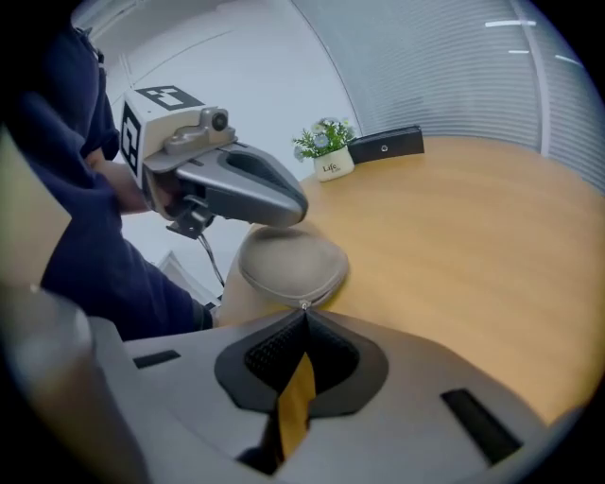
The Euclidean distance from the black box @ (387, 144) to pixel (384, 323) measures 0.500 m.
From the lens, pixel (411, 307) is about 0.093 m away.
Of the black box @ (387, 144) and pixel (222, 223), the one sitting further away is pixel (222, 223).
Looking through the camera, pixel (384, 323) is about 0.095 m away.
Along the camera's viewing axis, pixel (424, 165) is 0.258 m out.
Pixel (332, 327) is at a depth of 0.079 m.
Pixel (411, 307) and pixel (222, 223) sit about 1.235 m from each other.
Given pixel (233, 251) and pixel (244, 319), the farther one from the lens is pixel (233, 251).
